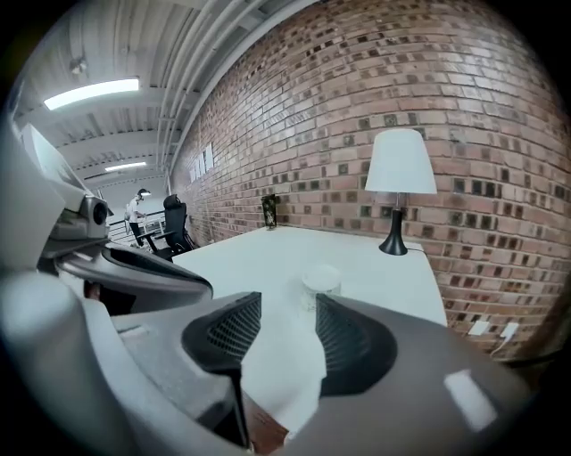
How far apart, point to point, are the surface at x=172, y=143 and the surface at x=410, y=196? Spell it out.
four thousand two hundred sixty-eight millimetres
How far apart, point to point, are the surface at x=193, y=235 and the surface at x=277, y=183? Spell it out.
three thousand six millimetres
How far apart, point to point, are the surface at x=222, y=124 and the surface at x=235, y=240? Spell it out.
one thousand two hundred six millimetres
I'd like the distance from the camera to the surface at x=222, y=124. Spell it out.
one thousand fifty-nine millimetres
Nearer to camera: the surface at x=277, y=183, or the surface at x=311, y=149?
the surface at x=311, y=149
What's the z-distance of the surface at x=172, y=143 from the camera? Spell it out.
two thousand three hundred ninety millimetres
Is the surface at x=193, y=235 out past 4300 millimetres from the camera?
no
